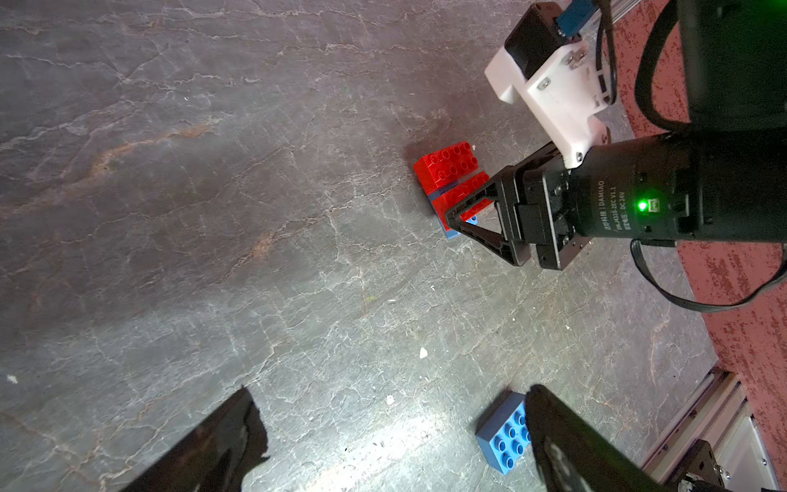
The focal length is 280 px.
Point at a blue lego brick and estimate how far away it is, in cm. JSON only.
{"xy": [504, 436], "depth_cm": 25.8}
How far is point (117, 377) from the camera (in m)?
0.17
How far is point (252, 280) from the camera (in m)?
0.21
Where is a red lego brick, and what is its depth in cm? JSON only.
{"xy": [452, 162], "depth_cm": 27.9}
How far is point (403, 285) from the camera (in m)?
0.27
